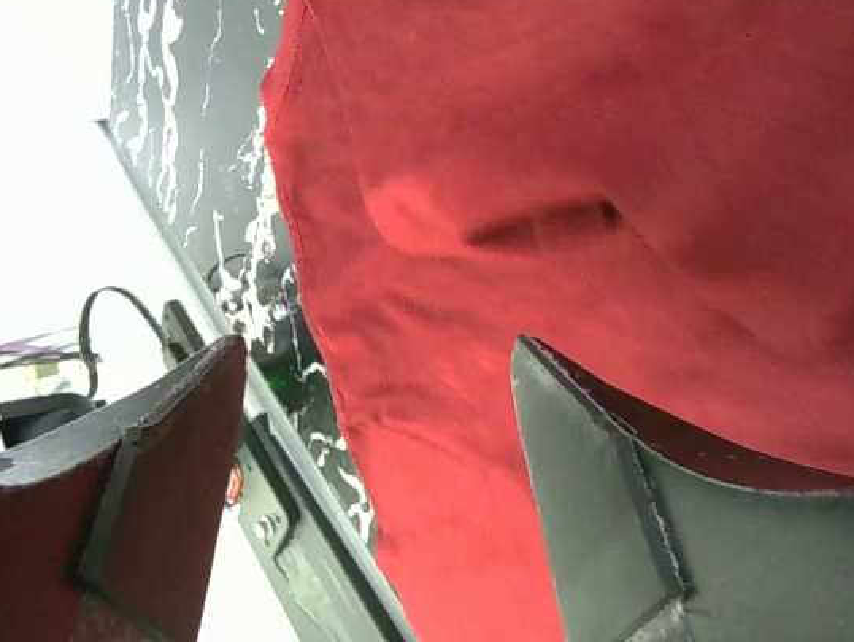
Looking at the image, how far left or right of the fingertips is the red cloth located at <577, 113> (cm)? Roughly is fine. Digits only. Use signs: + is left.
-5
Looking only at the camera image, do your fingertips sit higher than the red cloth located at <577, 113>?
no
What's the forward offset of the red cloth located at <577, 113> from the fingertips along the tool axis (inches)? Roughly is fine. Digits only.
2
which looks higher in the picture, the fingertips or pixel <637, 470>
the fingertips
